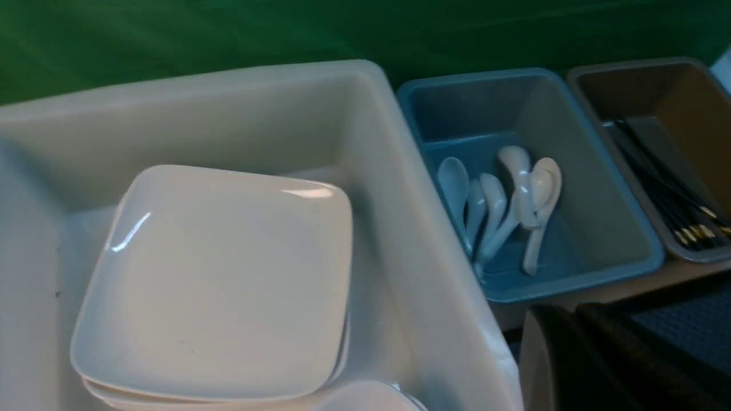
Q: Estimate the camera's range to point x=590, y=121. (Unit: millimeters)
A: Around 656 mm
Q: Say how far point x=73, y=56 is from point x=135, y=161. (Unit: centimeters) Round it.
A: Around 12 cm
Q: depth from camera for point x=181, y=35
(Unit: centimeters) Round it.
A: Around 50 cm
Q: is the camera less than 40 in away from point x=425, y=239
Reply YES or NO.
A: YES
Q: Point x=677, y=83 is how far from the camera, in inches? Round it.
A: Around 29 in
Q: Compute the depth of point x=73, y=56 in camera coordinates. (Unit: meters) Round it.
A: Around 0.49 m
